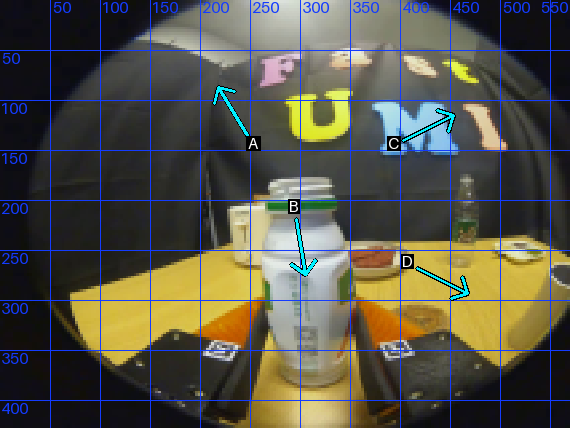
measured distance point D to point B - 26 centimeters
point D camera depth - 16 centimeters
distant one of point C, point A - Point A
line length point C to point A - 125 centimeters
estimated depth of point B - 9 centimeters
